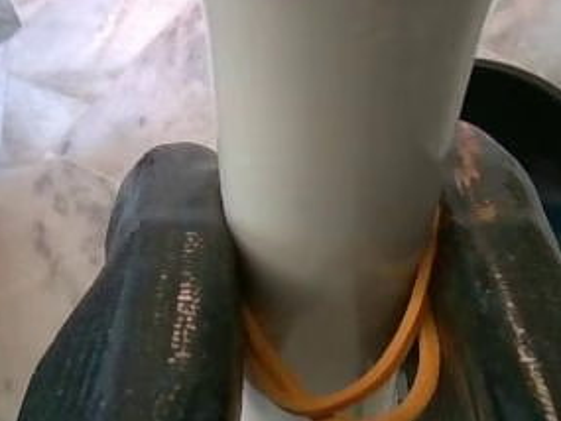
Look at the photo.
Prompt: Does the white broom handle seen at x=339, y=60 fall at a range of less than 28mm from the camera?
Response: no

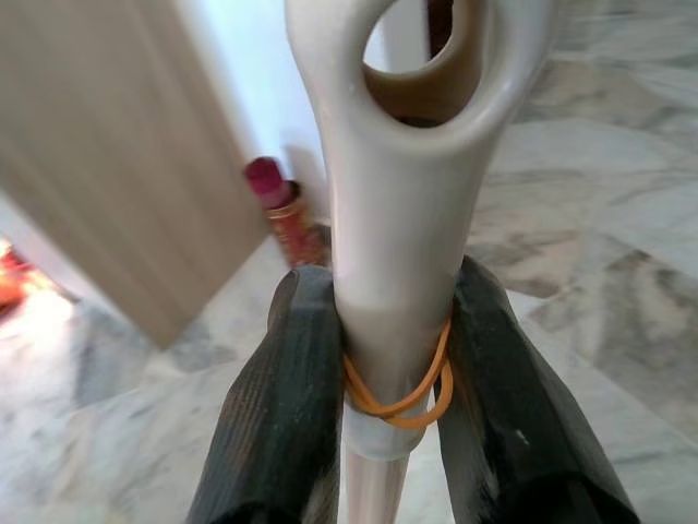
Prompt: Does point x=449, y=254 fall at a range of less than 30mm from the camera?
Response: no

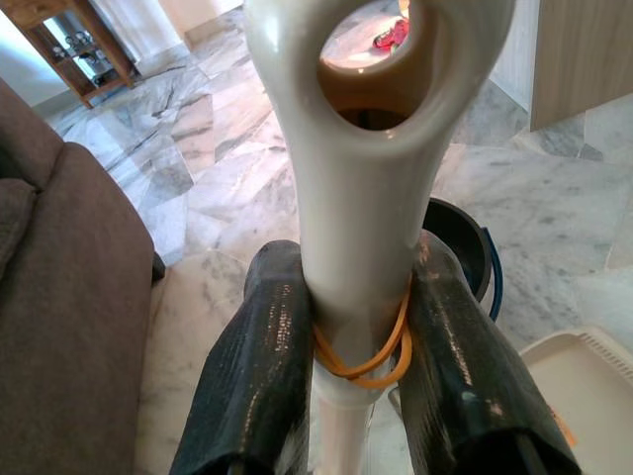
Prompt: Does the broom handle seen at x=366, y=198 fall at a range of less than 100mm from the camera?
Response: yes

